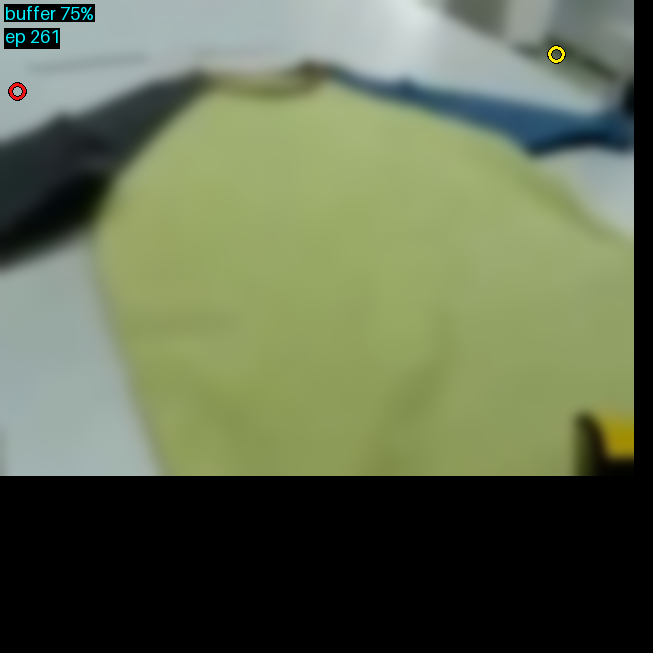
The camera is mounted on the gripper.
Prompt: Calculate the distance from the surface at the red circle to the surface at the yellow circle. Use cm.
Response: 480.0

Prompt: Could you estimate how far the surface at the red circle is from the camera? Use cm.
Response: 37.9

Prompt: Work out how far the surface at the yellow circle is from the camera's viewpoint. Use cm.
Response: 409.3

